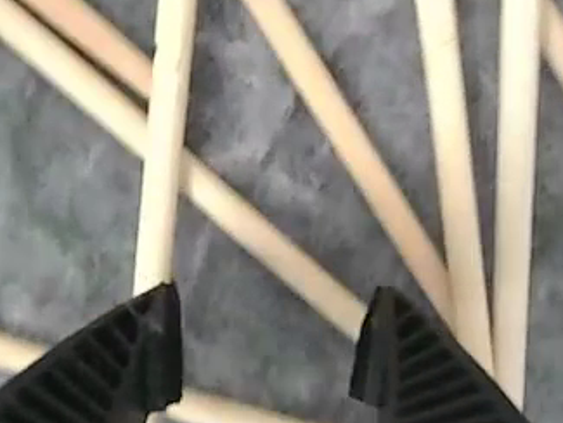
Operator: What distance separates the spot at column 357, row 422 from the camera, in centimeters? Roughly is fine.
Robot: 15 cm.
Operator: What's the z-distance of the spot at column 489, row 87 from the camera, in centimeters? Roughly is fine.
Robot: 13 cm.
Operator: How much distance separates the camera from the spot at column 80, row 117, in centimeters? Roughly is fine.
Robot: 13 cm.
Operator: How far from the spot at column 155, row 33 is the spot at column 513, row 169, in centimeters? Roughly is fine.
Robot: 6 cm.
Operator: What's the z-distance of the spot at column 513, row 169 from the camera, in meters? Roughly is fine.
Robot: 0.13 m.
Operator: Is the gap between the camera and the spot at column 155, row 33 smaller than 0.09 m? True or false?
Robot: False.
